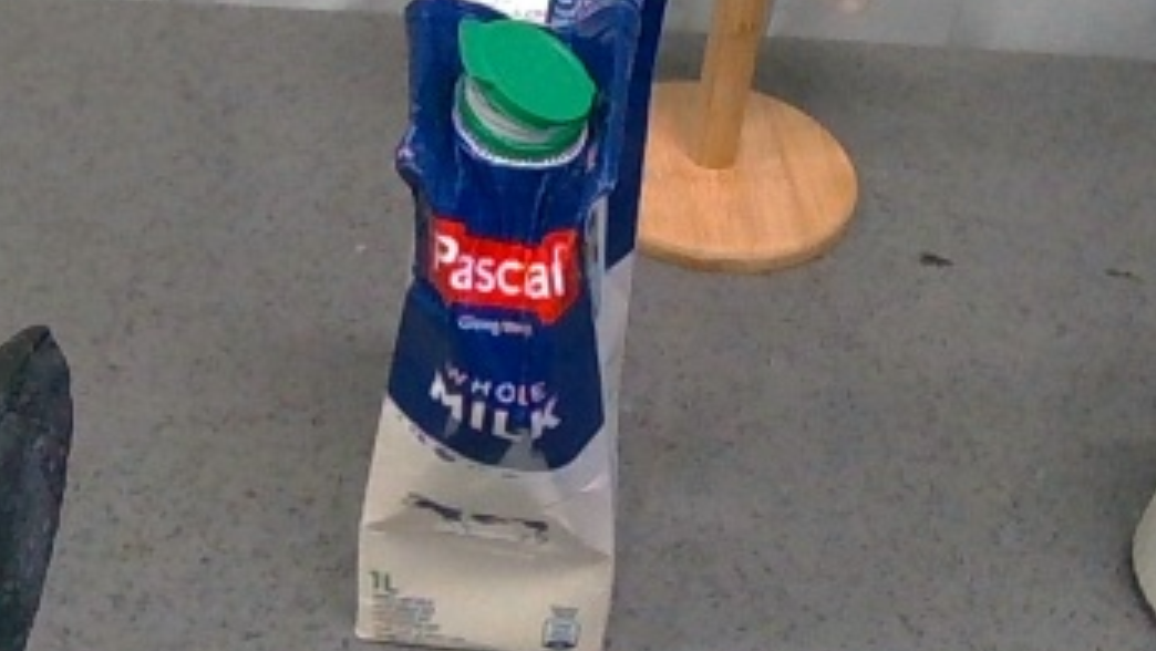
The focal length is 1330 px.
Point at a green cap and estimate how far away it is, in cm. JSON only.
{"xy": [526, 97], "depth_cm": 29.2}
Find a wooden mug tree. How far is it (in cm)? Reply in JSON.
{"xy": [752, 190], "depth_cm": 58.0}
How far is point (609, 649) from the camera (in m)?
0.400
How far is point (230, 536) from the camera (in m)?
0.427
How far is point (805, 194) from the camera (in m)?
0.580
